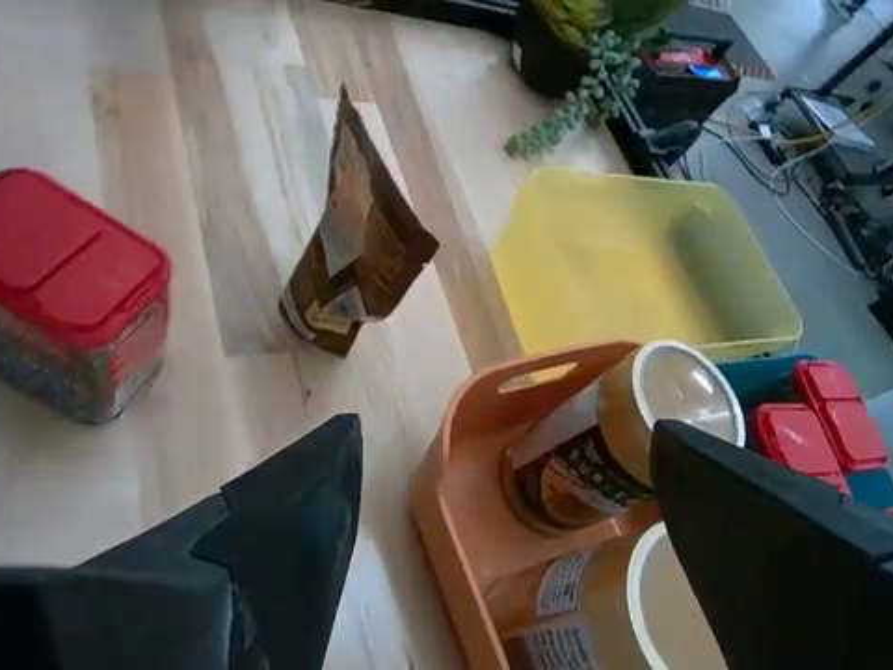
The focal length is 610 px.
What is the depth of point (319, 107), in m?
0.406
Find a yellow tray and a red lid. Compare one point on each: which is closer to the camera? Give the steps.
Yellow tray: pixel (629, 261), depth ≈ 46.5 cm
Red lid: pixel (17, 239), depth ≈ 19.7 cm
Depths: 19.7 < 46.5
Answer: red lid
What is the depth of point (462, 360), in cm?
35.4
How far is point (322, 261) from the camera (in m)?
0.290
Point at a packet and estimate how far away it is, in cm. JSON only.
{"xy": [369, 250], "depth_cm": 25.9}
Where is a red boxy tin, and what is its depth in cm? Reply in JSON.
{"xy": [54, 278], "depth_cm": 19.6}
